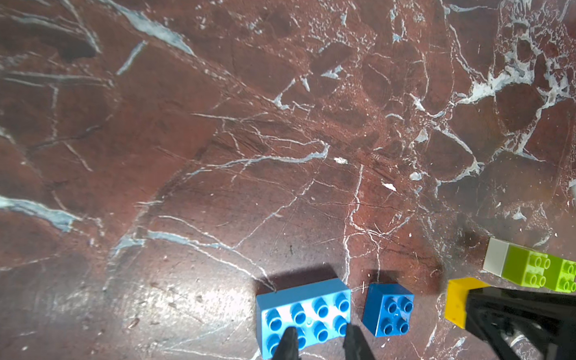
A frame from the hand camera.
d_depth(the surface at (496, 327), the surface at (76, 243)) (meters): 0.036
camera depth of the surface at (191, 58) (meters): 0.161
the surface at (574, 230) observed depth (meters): 0.308
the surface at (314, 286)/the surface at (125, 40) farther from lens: surface at (314, 286)
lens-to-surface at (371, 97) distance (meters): 0.198
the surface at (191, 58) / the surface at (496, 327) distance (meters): 0.276
